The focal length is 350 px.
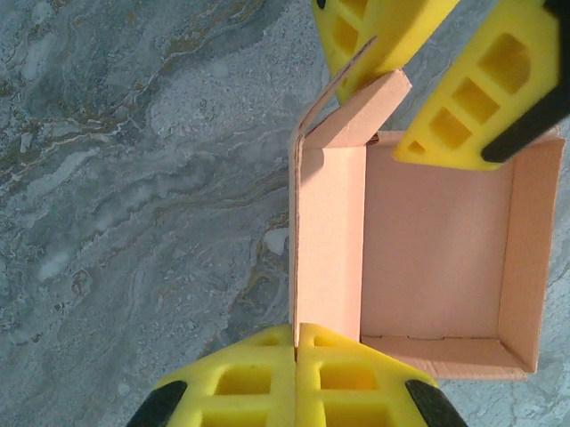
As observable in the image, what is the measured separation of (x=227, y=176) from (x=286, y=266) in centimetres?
7.9

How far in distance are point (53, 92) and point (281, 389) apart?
286mm

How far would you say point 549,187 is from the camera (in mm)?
206

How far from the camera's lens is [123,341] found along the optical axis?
0.28 meters

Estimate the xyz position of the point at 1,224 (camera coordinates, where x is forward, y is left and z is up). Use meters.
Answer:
(0.272, 0.227, -0.008)

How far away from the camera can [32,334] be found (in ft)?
0.93

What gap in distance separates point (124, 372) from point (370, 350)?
10.83 inches

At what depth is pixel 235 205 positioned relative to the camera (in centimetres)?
25.6

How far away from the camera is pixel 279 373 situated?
66 mm

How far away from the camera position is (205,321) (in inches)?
10.64

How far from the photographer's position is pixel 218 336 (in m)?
0.27

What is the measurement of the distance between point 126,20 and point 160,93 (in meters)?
0.06

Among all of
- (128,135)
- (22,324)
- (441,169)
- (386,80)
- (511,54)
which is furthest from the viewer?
(22,324)

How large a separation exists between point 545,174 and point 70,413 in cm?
39.7

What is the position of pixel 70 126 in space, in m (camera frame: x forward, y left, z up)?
(0.257, 0.163, 0.065)

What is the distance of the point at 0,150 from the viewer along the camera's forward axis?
10.39 inches

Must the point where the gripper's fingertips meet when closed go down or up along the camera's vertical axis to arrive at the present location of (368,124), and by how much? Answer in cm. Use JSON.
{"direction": "up", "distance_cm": 7.3}

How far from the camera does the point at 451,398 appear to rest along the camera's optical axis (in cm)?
26.4

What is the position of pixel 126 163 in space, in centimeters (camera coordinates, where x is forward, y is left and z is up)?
(25.8, 12.1, 3.8)

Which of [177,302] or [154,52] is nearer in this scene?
[154,52]

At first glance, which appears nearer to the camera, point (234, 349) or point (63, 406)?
point (234, 349)

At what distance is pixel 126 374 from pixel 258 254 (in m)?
0.15

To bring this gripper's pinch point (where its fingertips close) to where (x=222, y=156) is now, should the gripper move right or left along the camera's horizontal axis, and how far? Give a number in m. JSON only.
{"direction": "left", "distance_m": 0.050}

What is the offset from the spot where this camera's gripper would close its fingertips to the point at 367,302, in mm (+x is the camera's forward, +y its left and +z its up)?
(157, -55, -28)

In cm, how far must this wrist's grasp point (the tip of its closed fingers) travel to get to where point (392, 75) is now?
9.1

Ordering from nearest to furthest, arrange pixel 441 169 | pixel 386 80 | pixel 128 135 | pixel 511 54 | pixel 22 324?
1. pixel 511 54
2. pixel 386 80
3. pixel 441 169
4. pixel 128 135
5. pixel 22 324

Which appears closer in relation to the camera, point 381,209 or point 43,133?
point 381,209
